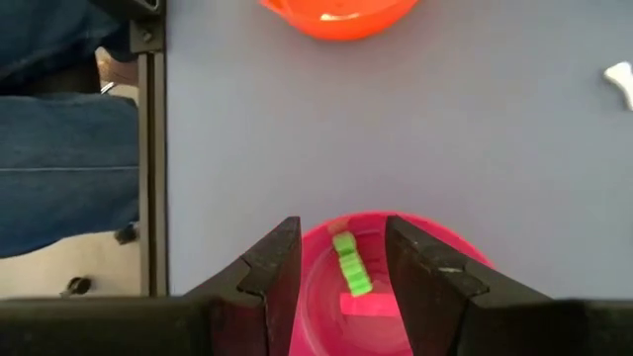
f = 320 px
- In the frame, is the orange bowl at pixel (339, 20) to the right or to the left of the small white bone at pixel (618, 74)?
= left
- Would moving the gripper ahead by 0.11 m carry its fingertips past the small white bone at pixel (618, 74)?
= Yes
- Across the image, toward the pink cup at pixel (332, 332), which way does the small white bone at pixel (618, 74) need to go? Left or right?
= left
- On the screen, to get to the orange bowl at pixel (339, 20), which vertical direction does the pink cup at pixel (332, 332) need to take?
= up
